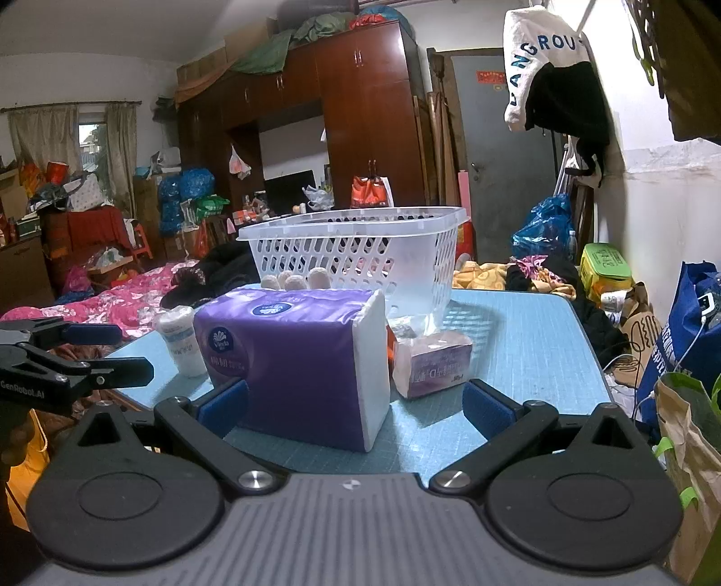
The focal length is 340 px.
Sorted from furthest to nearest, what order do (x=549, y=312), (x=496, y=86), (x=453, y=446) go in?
(x=496, y=86) > (x=549, y=312) > (x=453, y=446)

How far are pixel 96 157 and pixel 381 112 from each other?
115.77 inches

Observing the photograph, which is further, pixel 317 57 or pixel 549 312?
pixel 317 57

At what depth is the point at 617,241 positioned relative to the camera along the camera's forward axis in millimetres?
1025

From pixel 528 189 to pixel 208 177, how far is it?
290.3 cm

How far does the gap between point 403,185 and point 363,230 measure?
7.527 feet

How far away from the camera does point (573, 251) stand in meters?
1.355

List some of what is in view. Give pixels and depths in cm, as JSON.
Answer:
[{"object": "white plastic basket", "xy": [361, 253], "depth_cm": 34.2}, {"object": "purple tissue pack", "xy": [293, 361], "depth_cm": 18.7}, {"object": "white gauze roll", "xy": [180, 338], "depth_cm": 30.0}, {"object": "small pink packet", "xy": [433, 363], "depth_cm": 24.9}, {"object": "dark wardrobe", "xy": [361, 126], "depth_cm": 239.0}, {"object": "blue table", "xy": [518, 334], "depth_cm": 34.8}]

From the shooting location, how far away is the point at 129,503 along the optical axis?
0.149 ft

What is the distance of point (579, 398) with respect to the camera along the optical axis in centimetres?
23.2

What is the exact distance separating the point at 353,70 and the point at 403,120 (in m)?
0.615

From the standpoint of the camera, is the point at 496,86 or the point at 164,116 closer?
the point at 496,86

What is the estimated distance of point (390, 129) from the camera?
2.311 meters

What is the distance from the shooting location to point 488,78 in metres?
2.105

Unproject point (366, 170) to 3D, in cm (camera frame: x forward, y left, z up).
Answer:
(251.0, -6.9, 103.4)

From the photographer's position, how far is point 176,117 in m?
3.113

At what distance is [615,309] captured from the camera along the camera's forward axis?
2.789 ft

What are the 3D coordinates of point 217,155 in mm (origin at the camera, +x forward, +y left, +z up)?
(3004, 1432, 1499)
